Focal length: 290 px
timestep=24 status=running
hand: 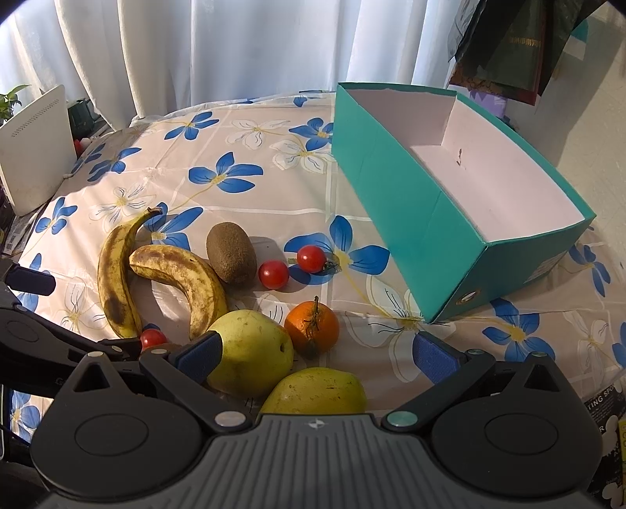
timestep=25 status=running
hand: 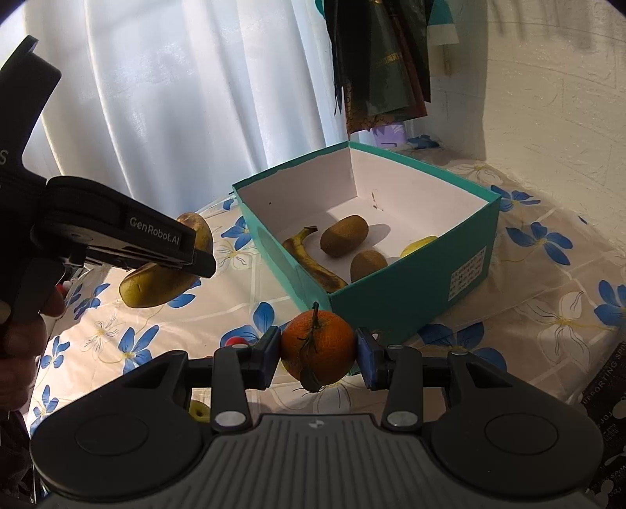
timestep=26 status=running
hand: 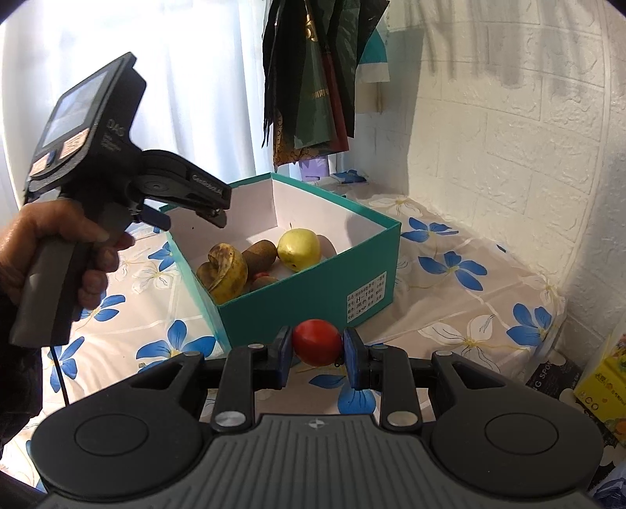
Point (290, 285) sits 23.3 centimetres from the camera.
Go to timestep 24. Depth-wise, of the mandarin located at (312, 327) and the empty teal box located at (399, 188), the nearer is the mandarin.
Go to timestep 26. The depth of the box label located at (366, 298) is 31.0 centimetres.
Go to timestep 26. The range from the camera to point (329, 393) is 25.9 centimetres.
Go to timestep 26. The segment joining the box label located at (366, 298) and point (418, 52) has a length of 48.2 centimetres.
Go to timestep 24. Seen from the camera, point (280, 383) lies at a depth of 17.6 centimetres.
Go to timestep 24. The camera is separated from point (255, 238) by 30.4 centimetres.
